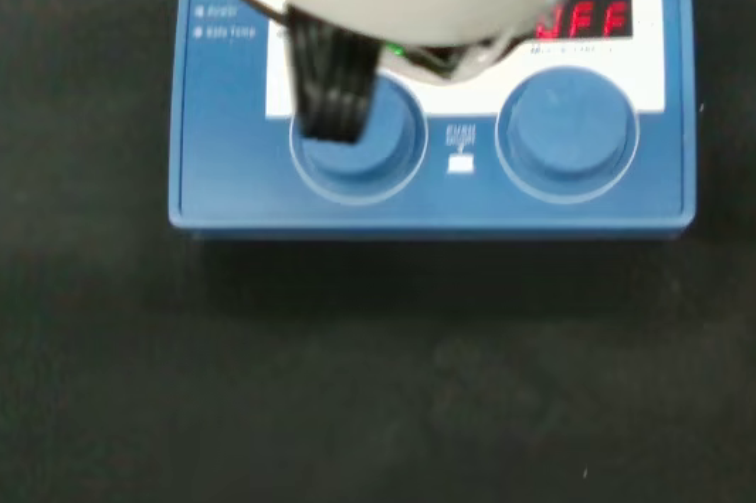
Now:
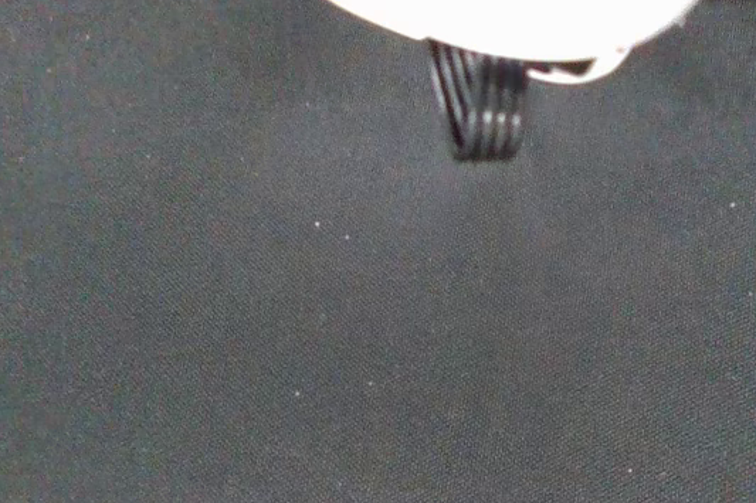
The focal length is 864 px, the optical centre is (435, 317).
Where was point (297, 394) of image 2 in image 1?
out of view
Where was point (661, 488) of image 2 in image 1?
out of view
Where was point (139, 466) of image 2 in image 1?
out of view
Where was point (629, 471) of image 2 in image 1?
out of view
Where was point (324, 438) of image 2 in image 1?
out of view
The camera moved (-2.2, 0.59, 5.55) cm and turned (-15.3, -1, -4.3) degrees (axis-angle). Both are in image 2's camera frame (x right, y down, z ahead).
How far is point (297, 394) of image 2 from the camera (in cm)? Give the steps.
Match in image 1: out of view, so can't triangulate
Depth by eye ≈ 18.5 cm
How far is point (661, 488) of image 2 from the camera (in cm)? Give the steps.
Match in image 1: out of view, so can't triangulate
Depth by eye ≈ 17.9 cm
